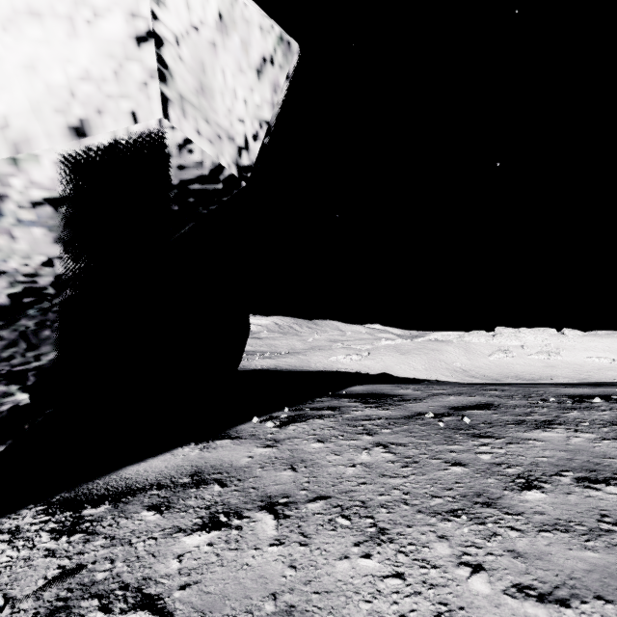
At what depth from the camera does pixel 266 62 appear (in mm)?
1033

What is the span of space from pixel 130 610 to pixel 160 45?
62.5 inches

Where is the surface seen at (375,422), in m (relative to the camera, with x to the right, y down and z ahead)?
(0.55, 0.94, 2.55)

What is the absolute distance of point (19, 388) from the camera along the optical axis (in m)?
1.28

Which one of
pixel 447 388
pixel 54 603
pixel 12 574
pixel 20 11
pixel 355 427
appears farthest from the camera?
pixel 447 388

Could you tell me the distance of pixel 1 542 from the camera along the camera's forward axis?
137cm

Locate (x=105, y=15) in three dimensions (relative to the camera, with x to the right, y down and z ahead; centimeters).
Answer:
(-50, -72, 75)

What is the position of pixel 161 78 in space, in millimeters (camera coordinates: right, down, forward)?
(-391, -612, 821)

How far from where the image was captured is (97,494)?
1.72 m

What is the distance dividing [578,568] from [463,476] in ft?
1.99

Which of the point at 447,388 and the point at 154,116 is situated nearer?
the point at 154,116

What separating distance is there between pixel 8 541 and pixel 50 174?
163cm

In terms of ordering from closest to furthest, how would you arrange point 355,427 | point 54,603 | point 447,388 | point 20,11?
point 20,11, point 54,603, point 355,427, point 447,388

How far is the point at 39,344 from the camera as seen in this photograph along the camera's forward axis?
1189 millimetres

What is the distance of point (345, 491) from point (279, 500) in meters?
0.31

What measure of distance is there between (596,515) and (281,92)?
1.84 meters

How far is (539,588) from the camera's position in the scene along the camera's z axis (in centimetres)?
80

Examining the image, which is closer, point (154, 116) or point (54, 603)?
point (154, 116)

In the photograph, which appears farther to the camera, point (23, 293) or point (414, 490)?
point (414, 490)

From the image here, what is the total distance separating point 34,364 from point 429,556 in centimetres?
160

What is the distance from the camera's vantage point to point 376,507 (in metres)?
1.26

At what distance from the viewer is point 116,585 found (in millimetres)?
1012

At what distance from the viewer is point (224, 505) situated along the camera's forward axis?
1.42 meters
